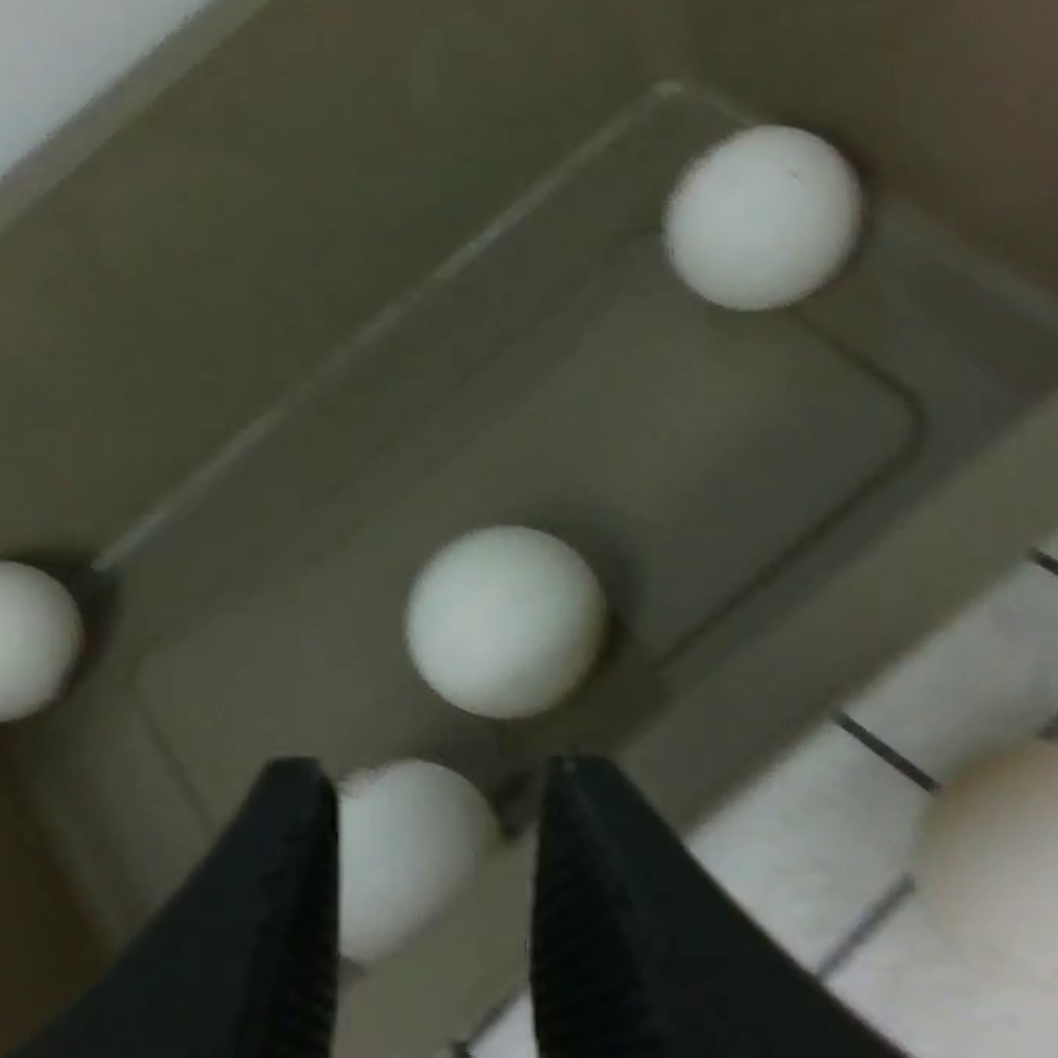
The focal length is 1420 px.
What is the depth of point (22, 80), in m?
0.329
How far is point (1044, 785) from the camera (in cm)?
22.4
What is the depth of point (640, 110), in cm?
32.8
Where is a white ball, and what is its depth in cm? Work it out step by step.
Location: (767, 195)
Edge pixels: (679, 276), (847, 163)
Span in pixels = √((847 - 679)² + (276 - 163)²) = 202 px
Physical span ≈ 3.9 cm
Distance from the camera = focal length · physical span / span in pixels = 1420 · 3.9 / 202 = 27.4 cm
